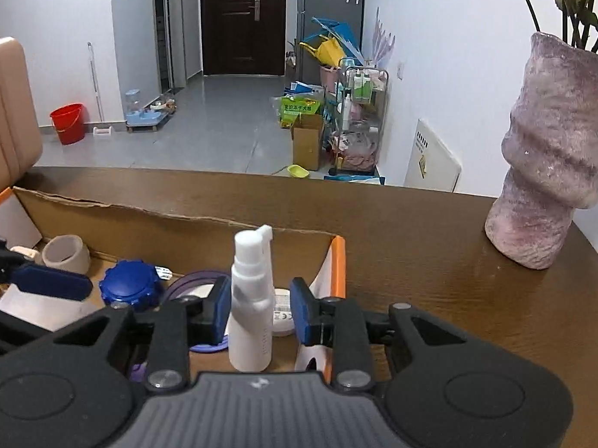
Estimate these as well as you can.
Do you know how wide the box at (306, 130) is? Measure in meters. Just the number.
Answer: 0.18
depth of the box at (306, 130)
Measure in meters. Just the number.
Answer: 1.90
